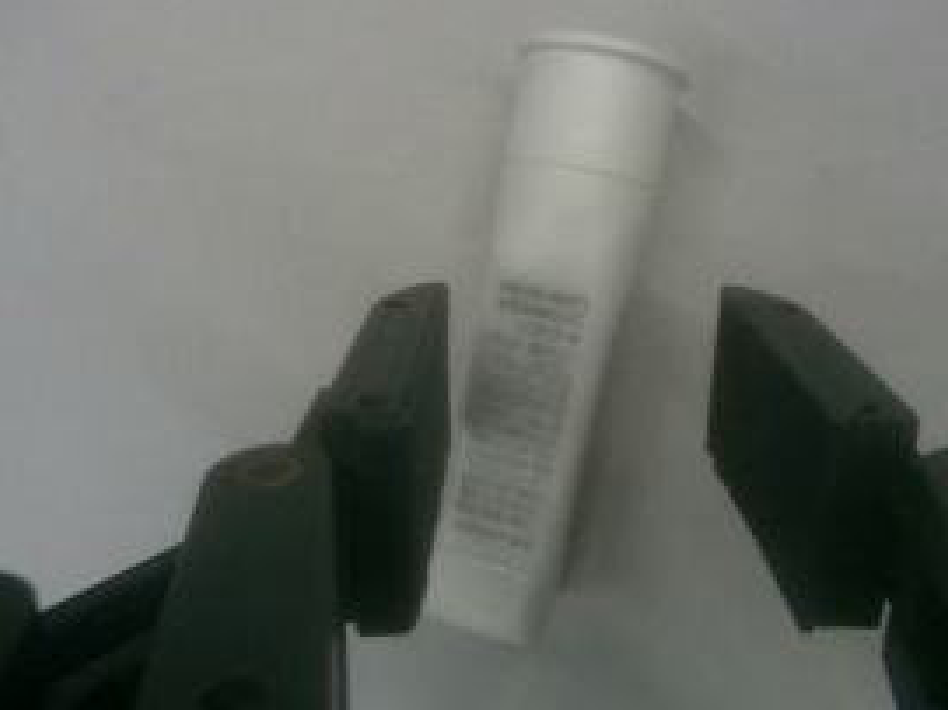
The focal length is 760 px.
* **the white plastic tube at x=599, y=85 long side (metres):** 0.088
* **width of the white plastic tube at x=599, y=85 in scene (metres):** 0.019
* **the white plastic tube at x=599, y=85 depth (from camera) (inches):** 4.2
